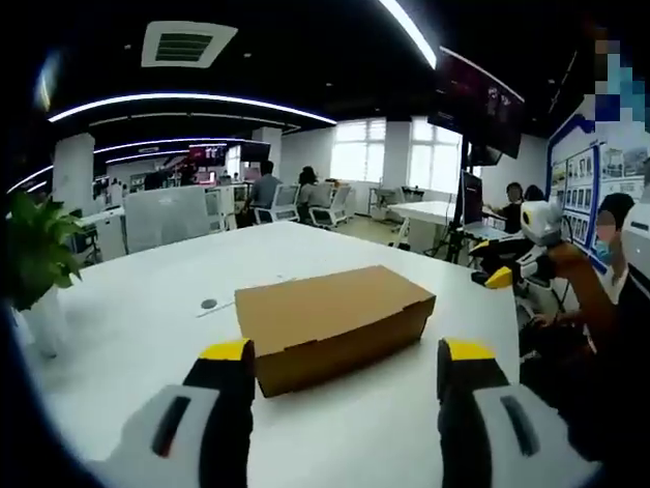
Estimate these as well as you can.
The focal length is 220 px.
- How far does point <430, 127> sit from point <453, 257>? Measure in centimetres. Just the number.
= 471.0
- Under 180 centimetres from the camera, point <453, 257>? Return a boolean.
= true
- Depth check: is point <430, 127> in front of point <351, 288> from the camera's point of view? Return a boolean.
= false
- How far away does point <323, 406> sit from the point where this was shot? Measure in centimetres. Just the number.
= 22.7
